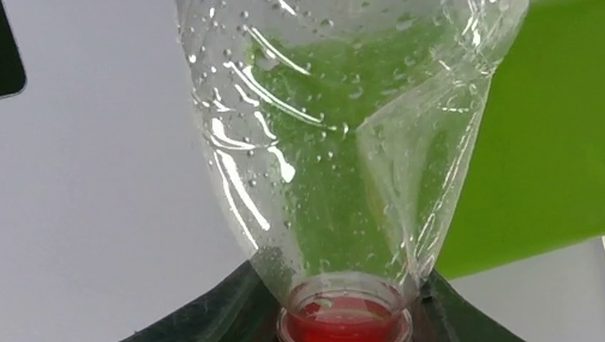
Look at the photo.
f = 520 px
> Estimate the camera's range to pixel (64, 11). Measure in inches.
I'd estimate 29.2 inches.
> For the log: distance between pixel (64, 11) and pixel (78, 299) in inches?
Best guess: 15.2 inches.
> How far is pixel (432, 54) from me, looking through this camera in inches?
Somewhere near 3.1 inches.
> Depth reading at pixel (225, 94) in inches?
Somewhere near 3.4 inches.
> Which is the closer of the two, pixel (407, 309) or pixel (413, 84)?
Pixel (413, 84) is nearer the lens.
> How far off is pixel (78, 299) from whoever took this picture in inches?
I'd say 28.7 inches.
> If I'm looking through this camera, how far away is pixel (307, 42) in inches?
Looks like 3.1 inches.
